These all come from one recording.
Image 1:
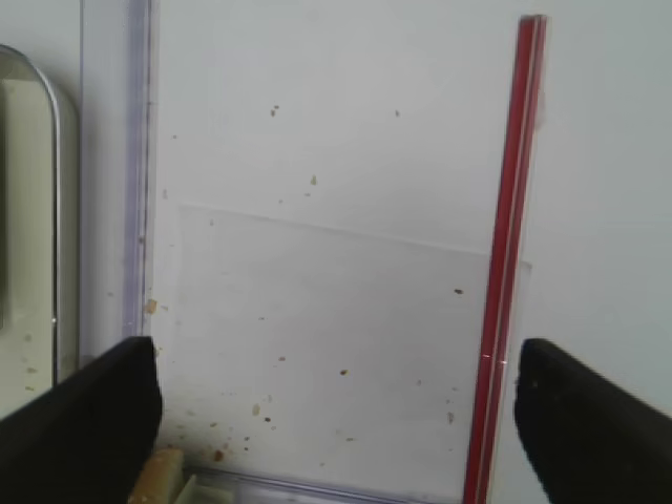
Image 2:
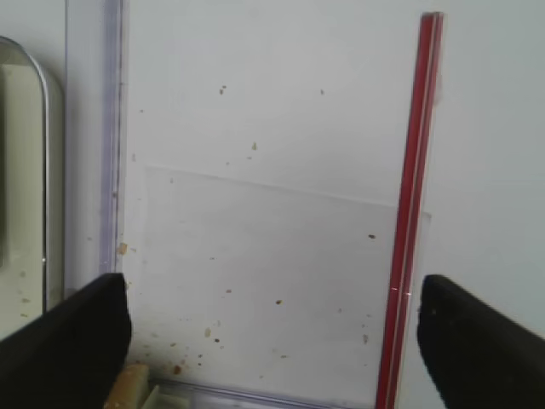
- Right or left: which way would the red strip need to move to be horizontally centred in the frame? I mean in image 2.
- Left
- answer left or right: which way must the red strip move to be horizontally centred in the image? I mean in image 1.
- Left
